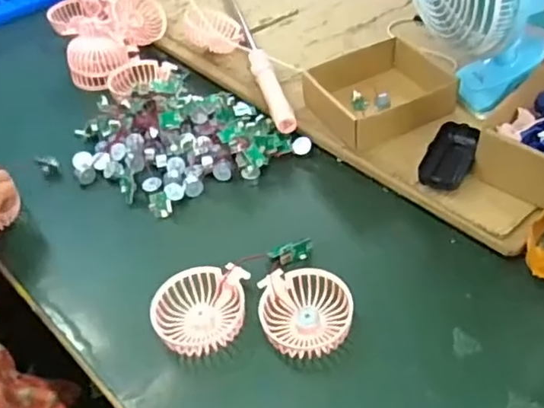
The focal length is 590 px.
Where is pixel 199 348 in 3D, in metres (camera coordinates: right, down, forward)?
(-0.067, 0.137, 0.577)

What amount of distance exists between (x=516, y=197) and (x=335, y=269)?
226 mm

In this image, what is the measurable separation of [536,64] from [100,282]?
60.9 centimetres

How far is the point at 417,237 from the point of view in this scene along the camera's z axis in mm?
668

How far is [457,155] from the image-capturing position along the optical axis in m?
0.692

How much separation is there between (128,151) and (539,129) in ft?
1.671

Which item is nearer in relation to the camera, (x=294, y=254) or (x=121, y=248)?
(x=294, y=254)

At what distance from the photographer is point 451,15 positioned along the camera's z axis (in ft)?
2.061

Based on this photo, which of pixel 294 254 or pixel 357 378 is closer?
pixel 294 254

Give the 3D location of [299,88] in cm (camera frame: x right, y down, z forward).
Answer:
(3.9, -16.0, 81.2)

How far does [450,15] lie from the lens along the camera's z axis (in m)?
0.630

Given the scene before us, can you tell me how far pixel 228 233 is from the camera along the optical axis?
730mm

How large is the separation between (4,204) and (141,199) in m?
0.147

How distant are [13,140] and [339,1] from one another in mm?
557

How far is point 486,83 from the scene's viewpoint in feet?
2.446

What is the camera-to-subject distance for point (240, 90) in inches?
34.47

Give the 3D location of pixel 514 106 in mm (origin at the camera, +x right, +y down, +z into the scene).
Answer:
(296, -119, 691)

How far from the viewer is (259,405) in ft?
2.342

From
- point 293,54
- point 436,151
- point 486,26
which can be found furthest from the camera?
point 293,54

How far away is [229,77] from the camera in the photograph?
0.895 meters

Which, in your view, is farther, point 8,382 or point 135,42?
point 135,42

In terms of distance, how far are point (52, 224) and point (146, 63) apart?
293 mm

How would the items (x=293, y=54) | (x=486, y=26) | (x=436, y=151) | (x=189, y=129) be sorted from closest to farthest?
1. (x=486, y=26)
2. (x=436, y=151)
3. (x=189, y=129)
4. (x=293, y=54)
